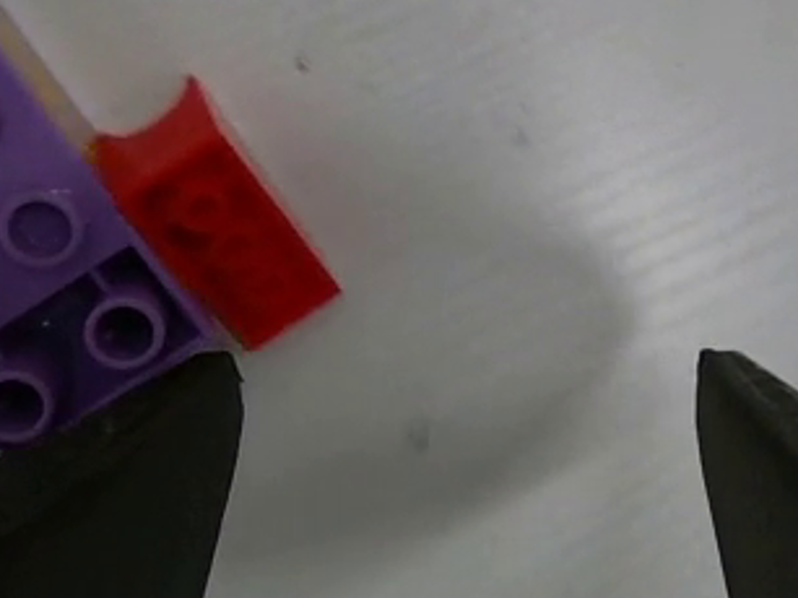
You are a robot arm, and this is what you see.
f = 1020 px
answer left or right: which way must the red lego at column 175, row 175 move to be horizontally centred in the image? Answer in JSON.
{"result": "right"}

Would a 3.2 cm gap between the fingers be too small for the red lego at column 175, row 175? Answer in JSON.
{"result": false}

